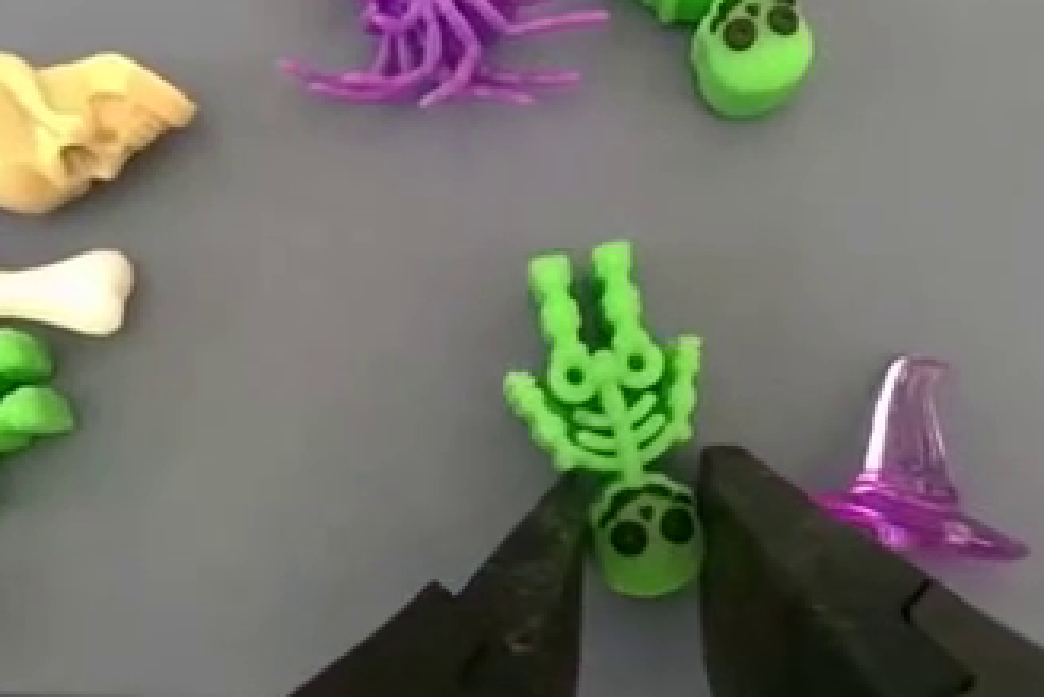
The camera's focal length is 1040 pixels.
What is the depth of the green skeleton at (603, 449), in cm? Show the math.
True span ≈ 3.3 cm
Endpoints: (603, 243), (603, 577)
Span in the image = 577 - 243 = 334 px
Distance = focal length * true span / span in the image = 1040 * 3.3 / 334 = 10.3 cm
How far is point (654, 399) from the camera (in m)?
0.102
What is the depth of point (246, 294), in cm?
11.0
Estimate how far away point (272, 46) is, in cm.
11.4
